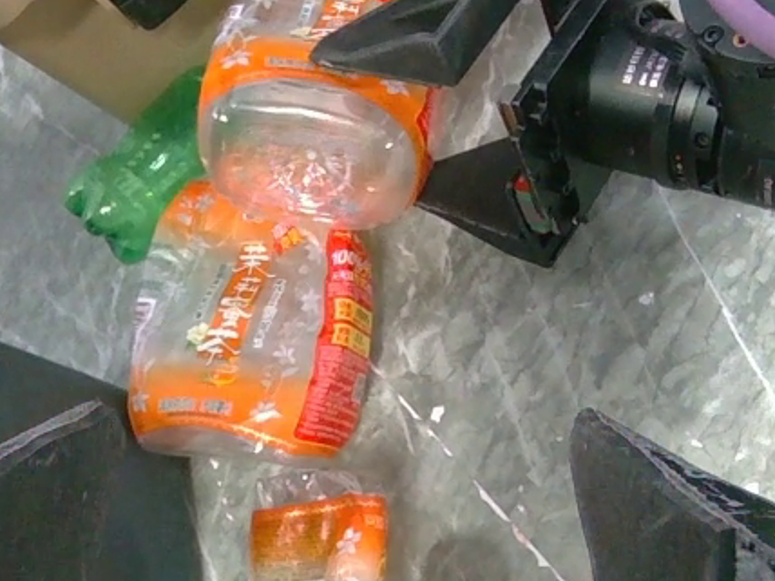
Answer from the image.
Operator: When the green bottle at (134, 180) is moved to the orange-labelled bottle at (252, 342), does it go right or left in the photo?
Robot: right
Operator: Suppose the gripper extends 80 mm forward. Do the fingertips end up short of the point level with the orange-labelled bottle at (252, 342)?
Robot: yes
